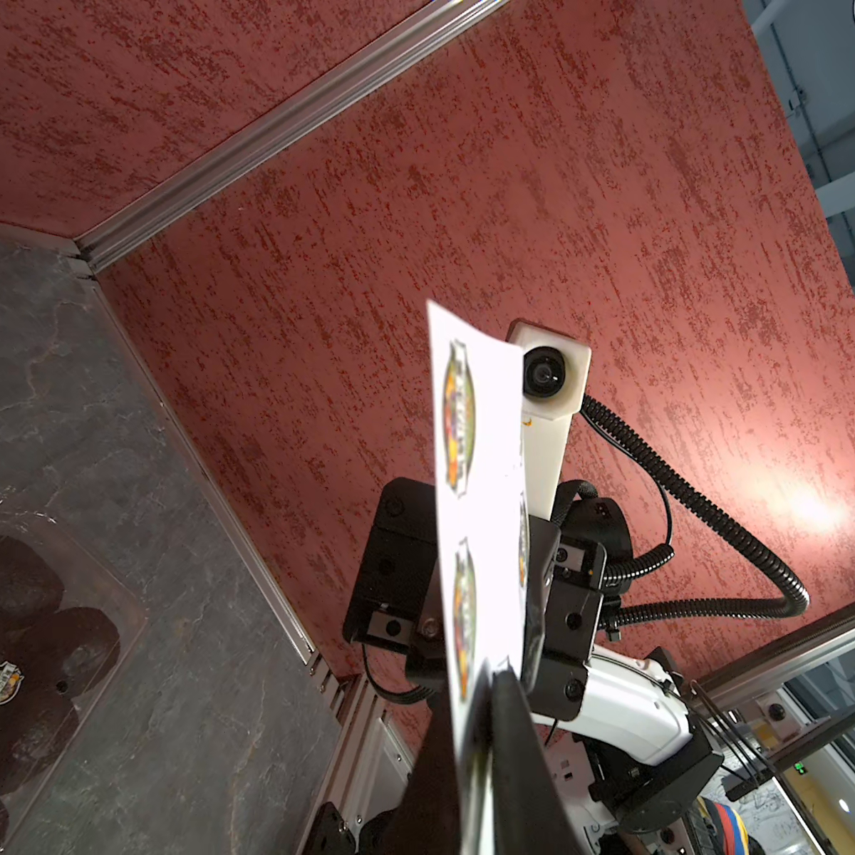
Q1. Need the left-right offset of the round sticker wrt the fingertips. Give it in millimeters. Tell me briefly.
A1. Close to 284 millimeters to the left.

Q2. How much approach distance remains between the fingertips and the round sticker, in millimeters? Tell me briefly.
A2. 126 millimeters or so.

